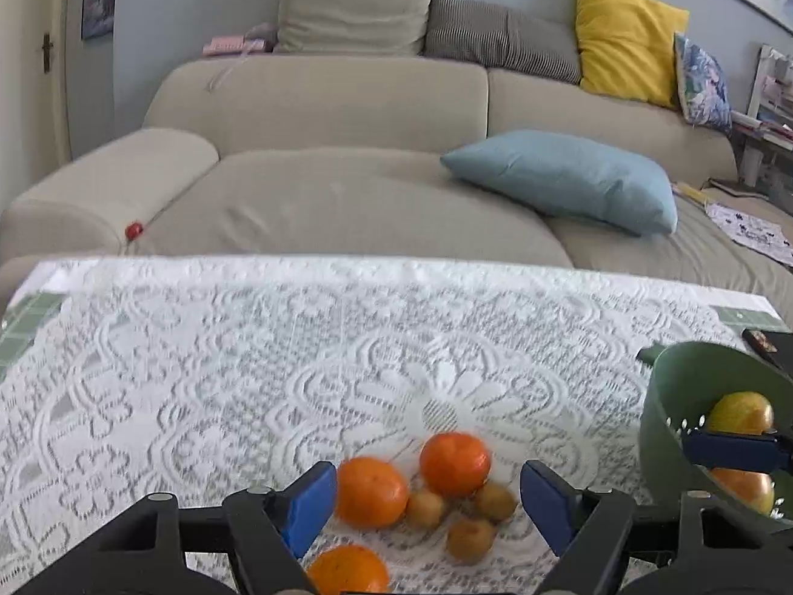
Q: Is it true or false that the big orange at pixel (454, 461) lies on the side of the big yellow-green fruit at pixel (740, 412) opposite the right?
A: true
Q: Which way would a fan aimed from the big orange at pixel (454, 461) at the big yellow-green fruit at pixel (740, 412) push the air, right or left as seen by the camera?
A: right
